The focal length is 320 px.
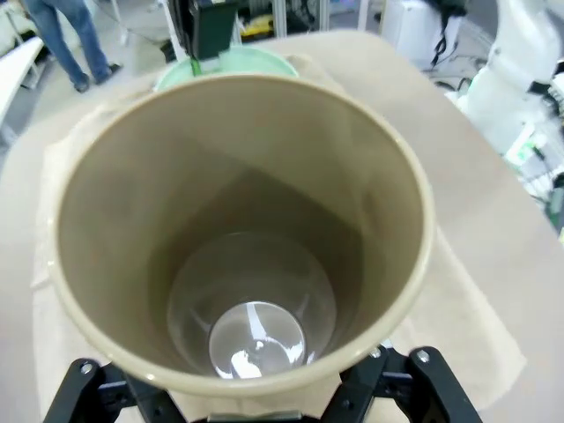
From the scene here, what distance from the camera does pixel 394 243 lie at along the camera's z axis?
3.53 inches

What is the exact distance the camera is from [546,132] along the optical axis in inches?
17.73

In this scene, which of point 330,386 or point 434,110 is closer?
point 330,386

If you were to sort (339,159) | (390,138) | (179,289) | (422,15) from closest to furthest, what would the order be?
(390,138), (339,159), (179,289), (422,15)

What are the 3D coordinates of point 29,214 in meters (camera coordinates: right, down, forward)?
(-0.281, -0.005, 0.290)

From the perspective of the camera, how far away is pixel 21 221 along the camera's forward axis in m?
0.286

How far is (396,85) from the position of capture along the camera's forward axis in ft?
1.194

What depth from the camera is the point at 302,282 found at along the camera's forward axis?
0.156m

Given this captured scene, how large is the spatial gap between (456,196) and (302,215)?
21.1 cm

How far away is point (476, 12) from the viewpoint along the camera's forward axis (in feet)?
7.411

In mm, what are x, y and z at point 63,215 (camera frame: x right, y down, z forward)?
(-57, -1, 72)

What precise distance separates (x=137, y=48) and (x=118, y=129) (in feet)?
9.168

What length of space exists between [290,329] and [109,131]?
125mm

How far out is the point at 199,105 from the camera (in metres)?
0.103

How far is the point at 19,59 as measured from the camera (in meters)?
0.631

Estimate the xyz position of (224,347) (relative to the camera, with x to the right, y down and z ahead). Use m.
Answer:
(-0.026, 0.067, 0.155)

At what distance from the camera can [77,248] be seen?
0.250 feet

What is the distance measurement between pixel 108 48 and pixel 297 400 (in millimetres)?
3132

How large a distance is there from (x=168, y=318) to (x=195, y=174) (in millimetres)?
65

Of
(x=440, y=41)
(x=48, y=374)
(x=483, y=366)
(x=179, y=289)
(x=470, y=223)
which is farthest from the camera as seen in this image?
(x=440, y=41)

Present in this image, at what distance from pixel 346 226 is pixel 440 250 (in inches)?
5.66

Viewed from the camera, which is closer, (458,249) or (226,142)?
(226,142)

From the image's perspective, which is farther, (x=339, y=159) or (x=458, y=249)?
(x=458, y=249)
